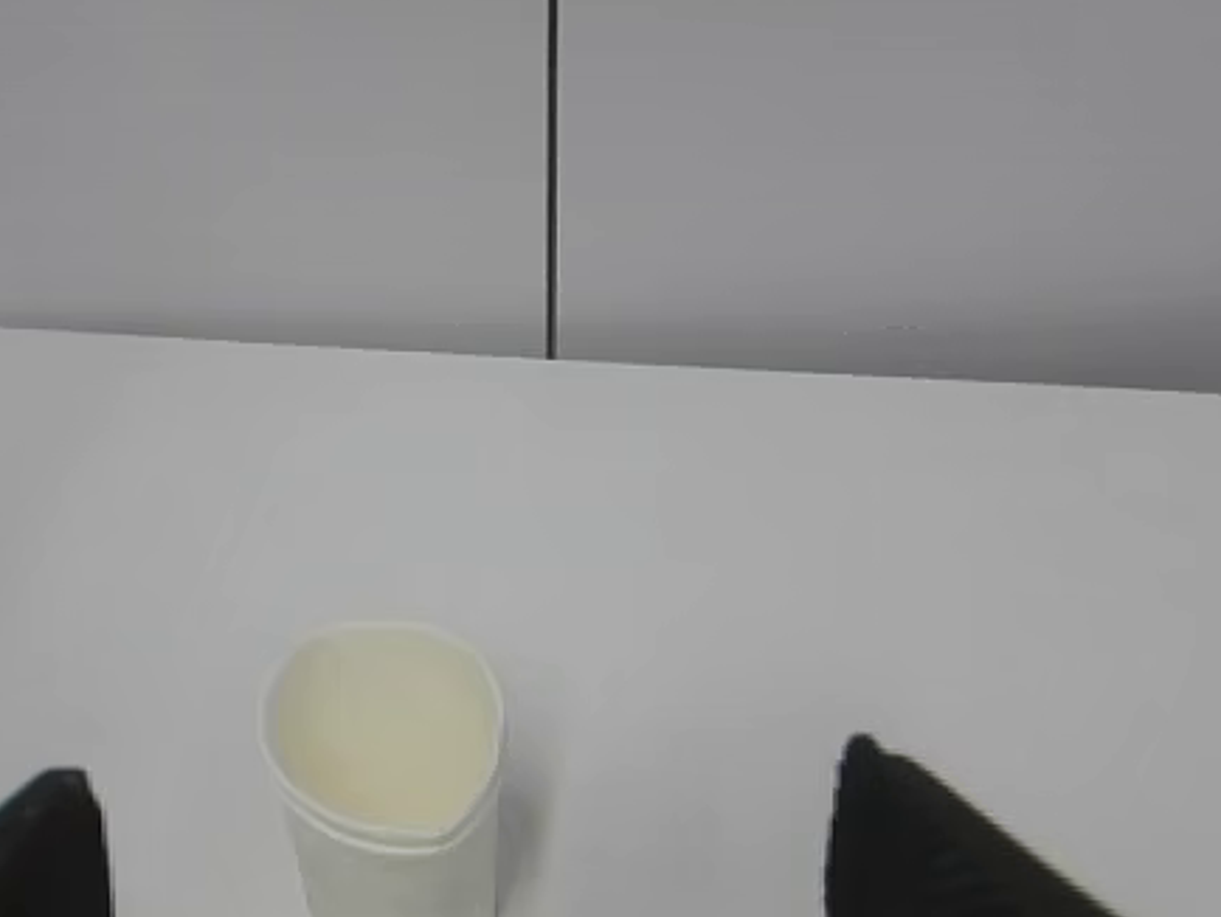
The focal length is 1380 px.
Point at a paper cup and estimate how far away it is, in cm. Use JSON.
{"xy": [384, 721], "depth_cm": 40.1}
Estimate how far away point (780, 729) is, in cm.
47.3
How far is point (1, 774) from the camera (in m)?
0.47
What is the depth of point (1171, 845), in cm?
43.1
